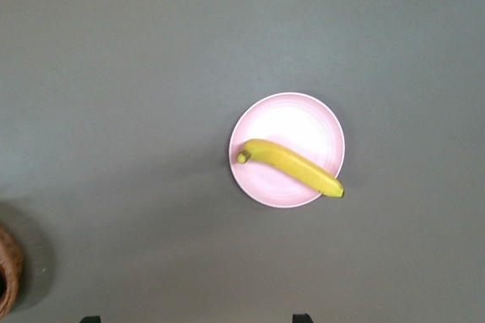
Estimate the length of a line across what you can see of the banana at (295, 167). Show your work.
True size ≈ 17.4 cm
Edges: (242, 147), (340, 184)
Apparent size = sqrt((340 - 242)^2 + (184 - 147)^2) = 105 px
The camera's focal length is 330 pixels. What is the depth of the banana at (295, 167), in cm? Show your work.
Depth = focal length * true size / apparent size = 330 * 17.4 / 105 = 54.7 cm
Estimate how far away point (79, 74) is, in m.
0.557
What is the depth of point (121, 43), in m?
0.542
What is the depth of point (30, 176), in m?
0.608
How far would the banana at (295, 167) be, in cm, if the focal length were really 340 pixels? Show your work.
Depth = focal length * true size / apparent size = 340 * 17.4 / 105 = 56.3 cm
